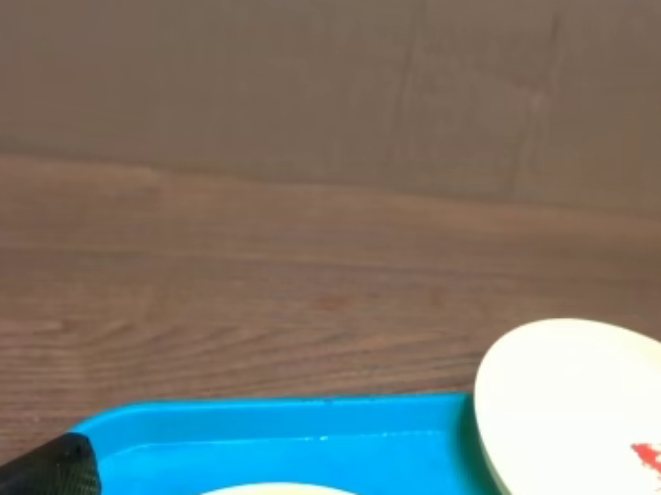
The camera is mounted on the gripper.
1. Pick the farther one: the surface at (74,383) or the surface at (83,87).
The surface at (83,87).
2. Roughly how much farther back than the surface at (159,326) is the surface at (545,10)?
187 millimeters.
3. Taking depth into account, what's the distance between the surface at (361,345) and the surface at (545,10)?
400 millimeters.
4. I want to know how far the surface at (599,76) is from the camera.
615 millimeters.
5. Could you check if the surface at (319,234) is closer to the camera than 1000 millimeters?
Yes.
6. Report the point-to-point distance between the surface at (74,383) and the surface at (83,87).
336 millimeters.
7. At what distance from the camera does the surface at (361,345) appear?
403 millimeters.
